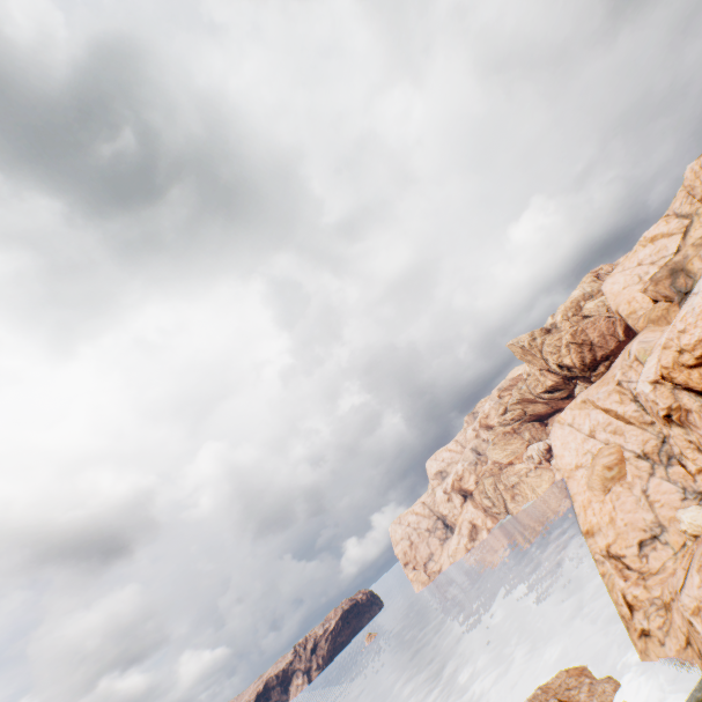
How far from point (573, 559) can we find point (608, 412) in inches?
1558

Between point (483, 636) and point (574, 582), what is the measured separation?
20.2m

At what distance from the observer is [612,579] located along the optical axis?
39.2 metres

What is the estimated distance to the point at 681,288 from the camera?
1349 inches

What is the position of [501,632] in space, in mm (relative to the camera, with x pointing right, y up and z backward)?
(25257, -47217, -62010)

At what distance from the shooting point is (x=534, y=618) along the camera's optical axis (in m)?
57.3

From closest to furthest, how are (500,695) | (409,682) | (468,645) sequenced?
(500,695)
(468,645)
(409,682)

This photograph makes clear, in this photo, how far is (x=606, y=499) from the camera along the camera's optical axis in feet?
142

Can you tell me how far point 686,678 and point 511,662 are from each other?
28022 millimetres

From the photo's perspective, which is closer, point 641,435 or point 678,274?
point 678,274

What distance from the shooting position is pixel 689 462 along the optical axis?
29711mm

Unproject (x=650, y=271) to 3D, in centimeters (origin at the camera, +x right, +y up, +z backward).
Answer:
(3632, 962, -4517)

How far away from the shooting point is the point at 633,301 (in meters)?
44.1

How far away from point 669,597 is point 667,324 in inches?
985

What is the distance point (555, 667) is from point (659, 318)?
4104 centimetres

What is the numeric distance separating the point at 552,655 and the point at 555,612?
9837mm

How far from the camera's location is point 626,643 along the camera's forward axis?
3772 cm

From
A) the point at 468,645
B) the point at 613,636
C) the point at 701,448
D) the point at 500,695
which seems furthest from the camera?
the point at 468,645

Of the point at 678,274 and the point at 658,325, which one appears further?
the point at 658,325

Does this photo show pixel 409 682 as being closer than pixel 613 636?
No

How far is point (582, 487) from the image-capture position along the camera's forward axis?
45645 millimetres

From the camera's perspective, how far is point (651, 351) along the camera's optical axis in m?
35.8

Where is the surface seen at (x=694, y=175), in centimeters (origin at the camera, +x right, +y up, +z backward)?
(3697, 1887, -4019)
